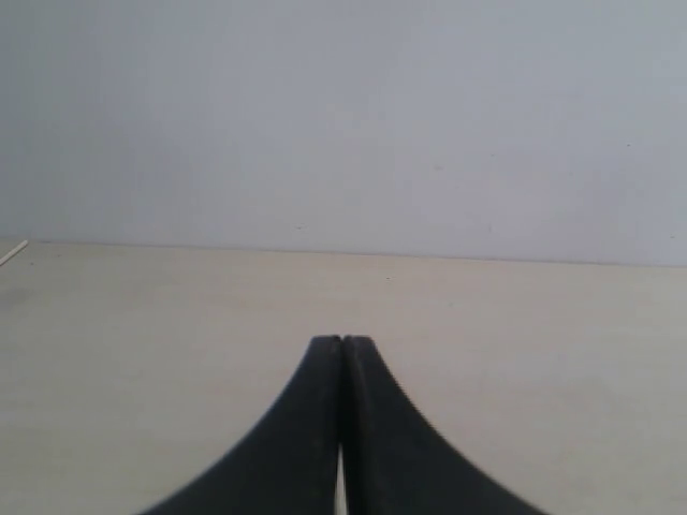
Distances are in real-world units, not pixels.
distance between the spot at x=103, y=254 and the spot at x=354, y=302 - 0.327 metres
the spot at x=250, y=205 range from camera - 0.678 metres
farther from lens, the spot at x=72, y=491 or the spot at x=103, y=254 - the spot at x=103, y=254
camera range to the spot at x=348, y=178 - 0.667 metres
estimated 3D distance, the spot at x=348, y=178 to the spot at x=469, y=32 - 0.218 metres
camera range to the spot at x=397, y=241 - 0.709 metres
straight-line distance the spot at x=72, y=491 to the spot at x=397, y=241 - 0.467 metres
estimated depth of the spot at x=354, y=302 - 0.593 metres
